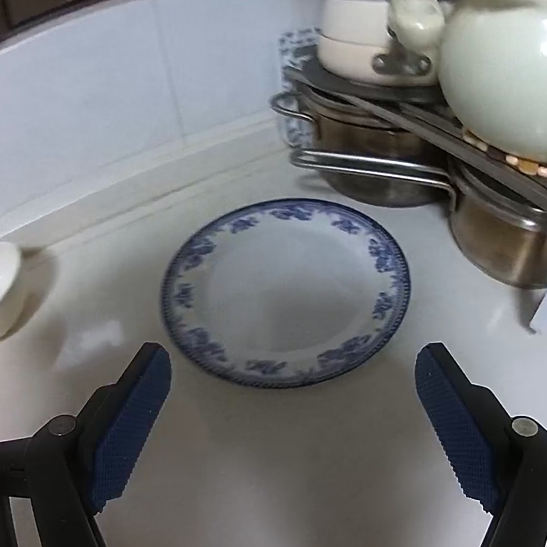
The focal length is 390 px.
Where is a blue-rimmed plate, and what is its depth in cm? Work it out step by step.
Position in the image: (287, 288)
Endpoints: (161, 314), (409, 273)
Apparent size = sqrt((409 - 161)^2 + (314 - 273)^2) = 251 px
Actual size ≈ 21.8 cm
Depth = focal length * actual size / apparent size = 390 * 21.8 / 251 = 33.9 cm
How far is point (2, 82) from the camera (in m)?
0.303
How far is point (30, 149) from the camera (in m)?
0.363
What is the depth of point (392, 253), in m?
0.348
